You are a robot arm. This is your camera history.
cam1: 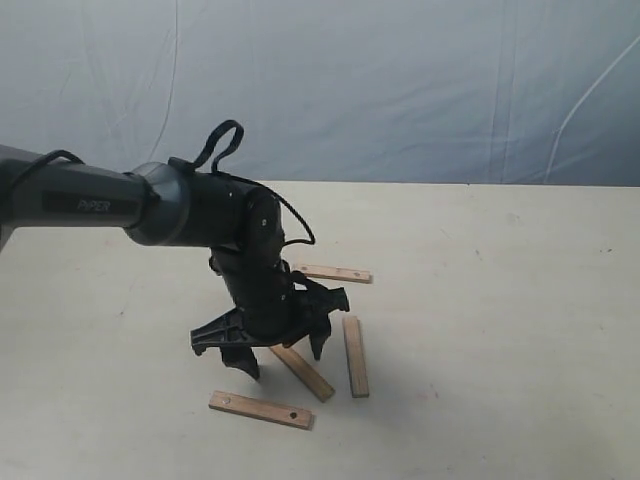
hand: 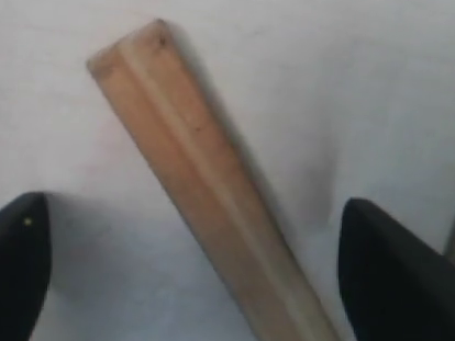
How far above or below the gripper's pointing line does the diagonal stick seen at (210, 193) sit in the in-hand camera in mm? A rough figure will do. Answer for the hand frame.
up: 7
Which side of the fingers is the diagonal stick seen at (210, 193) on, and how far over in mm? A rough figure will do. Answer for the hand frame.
right: 3
